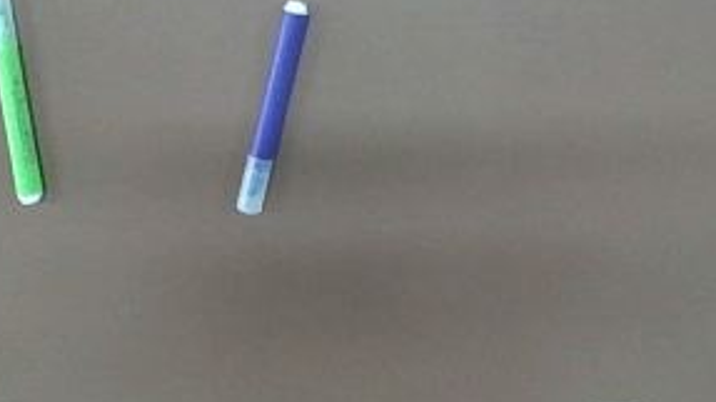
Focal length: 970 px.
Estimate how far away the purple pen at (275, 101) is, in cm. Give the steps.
True size ~ 13.0 cm
Edges: (248, 214), (299, 3)
Size in pixels = sqrt((299 - 248)**2 + (214 - 3)**2) = 217 px
Depth = focal length * true size / size in pixels = 970 * 13.0 / 217 = 58.1 cm
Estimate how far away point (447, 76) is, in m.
0.570
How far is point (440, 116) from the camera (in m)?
0.574
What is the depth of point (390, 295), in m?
0.592
